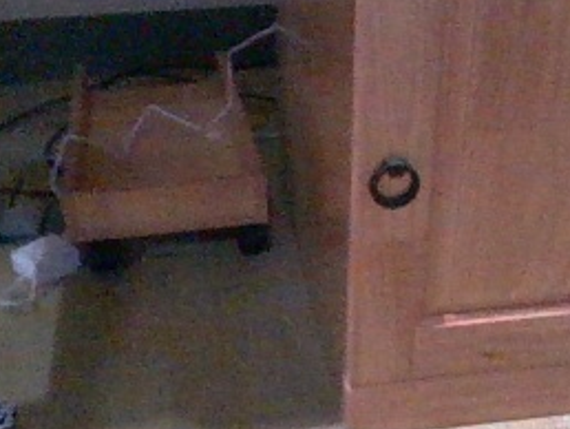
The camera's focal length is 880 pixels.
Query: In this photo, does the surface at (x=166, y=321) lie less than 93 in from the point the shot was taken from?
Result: yes
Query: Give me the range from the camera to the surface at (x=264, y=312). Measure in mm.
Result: 1059 mm
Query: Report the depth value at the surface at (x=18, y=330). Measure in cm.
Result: 104.4 cm
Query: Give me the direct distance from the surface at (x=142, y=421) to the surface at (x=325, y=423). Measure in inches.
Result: 7.4 in
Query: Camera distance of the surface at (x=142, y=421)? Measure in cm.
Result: 90.3 cm
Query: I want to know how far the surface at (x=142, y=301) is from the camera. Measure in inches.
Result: 42.9 in
